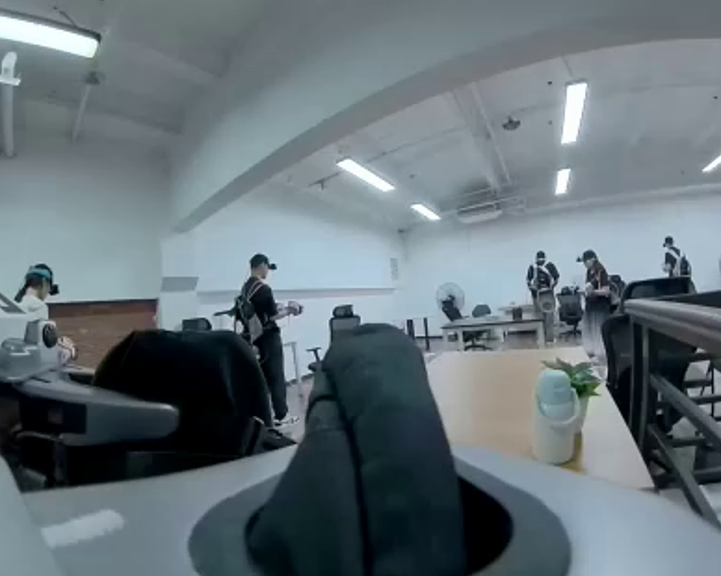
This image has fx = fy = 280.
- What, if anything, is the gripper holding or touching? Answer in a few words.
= Nothing that can be seen.
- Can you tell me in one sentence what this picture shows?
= It shows a wide-angle view of a white-walled room with long ceiling lights, where several people in dark caps or headgear stand among desks and office chairs.
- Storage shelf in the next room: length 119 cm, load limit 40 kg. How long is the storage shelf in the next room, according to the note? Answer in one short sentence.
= The storage shelf is 119 cm long.
- is the wooden table at pixel (506, 379) behind the green plant at pixel (580, 376) depth-wise
= yes
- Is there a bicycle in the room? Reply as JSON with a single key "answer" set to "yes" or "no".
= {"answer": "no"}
